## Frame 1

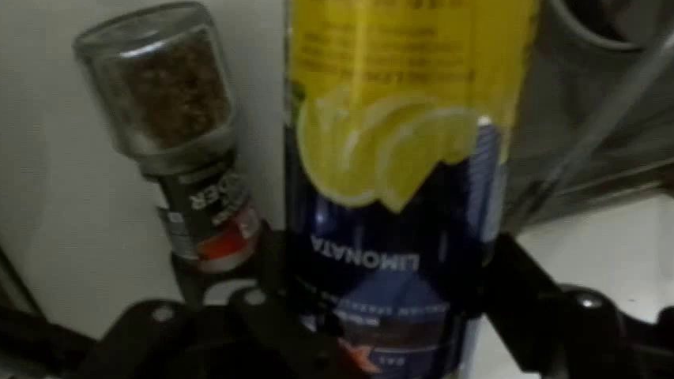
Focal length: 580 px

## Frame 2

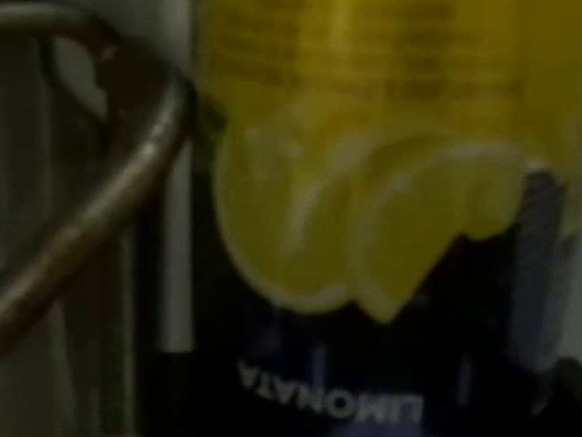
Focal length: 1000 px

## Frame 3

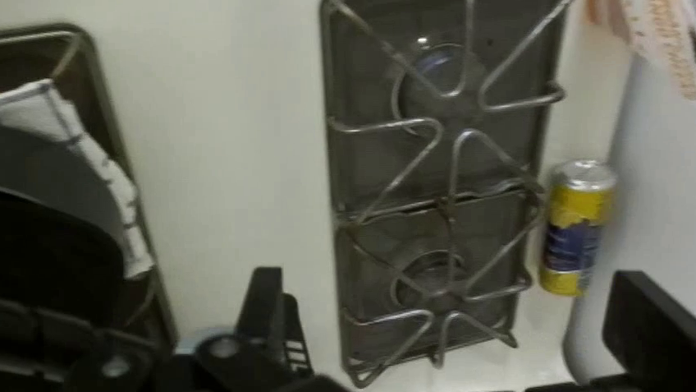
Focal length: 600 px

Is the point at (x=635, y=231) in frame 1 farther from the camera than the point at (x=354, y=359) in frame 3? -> No.
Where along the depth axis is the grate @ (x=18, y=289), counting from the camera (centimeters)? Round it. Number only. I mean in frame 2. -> 12
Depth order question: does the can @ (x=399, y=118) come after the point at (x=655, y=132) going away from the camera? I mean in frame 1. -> No.
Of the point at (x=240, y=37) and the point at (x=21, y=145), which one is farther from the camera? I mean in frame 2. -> point at (x=21, y=145)
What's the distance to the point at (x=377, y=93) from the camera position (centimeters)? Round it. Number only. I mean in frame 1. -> 12
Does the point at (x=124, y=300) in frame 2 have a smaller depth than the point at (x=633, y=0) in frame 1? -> Yes.
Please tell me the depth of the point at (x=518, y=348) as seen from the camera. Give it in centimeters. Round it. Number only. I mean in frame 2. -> 13
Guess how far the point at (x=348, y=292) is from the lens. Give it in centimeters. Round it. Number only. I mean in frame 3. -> 63
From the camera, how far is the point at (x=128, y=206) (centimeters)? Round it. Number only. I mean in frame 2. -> 13
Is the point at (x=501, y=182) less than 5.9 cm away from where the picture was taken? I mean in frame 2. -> No.
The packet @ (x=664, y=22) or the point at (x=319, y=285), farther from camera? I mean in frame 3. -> point at (x=319, y=285)
